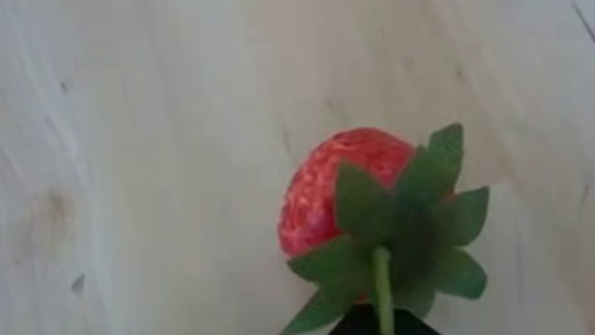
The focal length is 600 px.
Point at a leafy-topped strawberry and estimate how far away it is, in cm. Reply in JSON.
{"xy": [380, 223], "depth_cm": 11.1}
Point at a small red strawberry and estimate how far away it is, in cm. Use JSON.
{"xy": [367, 148], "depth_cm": 12.2}
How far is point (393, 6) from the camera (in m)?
0.145
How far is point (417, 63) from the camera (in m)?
0.141
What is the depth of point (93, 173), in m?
0.135
